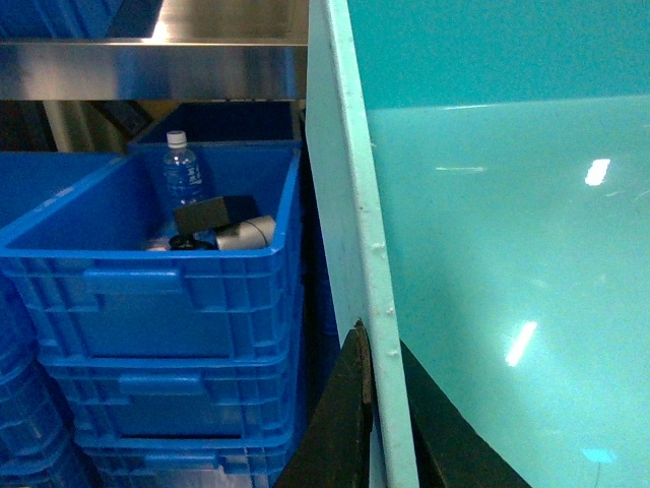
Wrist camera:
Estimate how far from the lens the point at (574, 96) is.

It's roughly 19.4 cm from the lens.

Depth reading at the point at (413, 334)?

Close to 16.1 cm.

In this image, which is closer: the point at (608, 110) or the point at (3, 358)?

The point at (608, 110), I think.

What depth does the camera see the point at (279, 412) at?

Roughly 55.8 cm.

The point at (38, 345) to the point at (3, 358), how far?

It comes to 3.8 cm.

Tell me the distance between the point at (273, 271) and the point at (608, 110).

It comes to 34.4 cm.

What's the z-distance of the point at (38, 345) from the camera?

The camera is 49.5 cm from the point at (38, 345).

